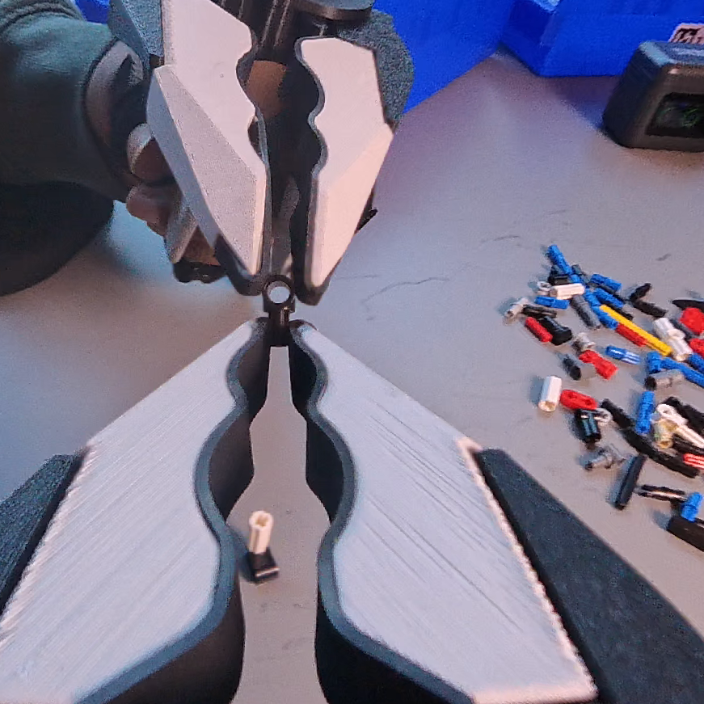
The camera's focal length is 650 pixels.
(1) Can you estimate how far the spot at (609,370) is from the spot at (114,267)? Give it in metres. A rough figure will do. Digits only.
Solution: 0.24
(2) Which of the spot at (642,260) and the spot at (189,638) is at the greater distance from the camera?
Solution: spot at (642,260)
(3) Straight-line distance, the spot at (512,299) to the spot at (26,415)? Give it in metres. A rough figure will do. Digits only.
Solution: 0.24
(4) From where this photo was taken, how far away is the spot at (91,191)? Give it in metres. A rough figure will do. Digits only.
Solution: 0.33
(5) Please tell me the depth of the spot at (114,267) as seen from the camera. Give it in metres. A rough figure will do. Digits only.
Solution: 0.31
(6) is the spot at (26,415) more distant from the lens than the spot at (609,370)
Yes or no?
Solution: No.
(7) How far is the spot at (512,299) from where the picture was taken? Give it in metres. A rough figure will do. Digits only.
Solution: 0.35
